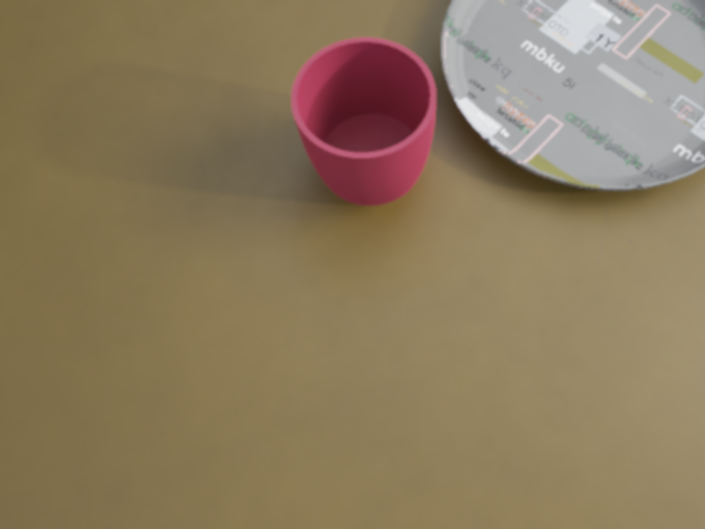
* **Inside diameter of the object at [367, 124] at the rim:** 6.5 centimeters
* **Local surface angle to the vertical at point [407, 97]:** 5°
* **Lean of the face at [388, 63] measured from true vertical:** 1°
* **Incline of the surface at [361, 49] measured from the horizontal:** 88°
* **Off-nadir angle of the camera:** 23°
